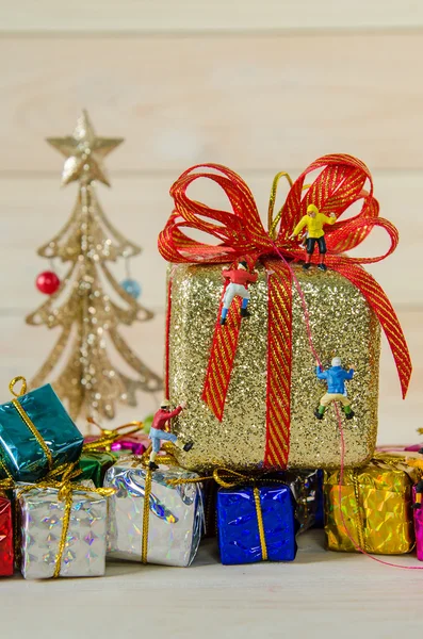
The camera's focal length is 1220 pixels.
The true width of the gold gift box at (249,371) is six centimetres.
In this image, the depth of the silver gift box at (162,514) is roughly thirty-seven centimetres.
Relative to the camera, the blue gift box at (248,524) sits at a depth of thirty-seven centimetres.
